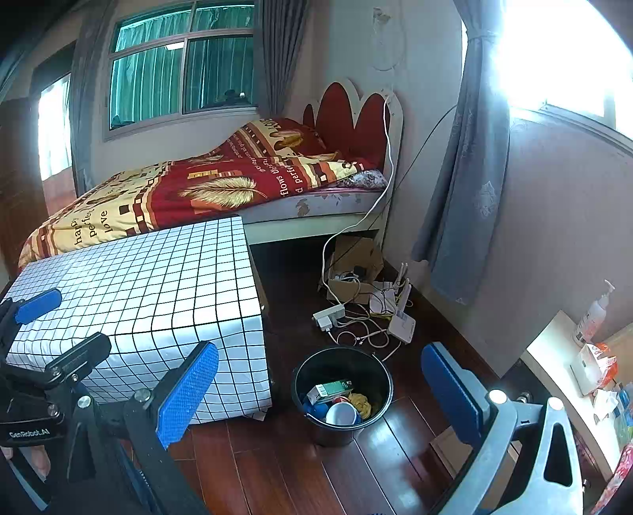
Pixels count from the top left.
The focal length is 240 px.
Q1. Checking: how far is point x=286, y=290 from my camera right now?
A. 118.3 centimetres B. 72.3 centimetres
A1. A

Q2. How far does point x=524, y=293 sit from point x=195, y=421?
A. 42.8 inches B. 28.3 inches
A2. A

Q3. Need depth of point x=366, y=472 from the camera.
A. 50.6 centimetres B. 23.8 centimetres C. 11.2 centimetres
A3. A

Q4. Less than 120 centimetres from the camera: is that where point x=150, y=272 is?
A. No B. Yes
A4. B

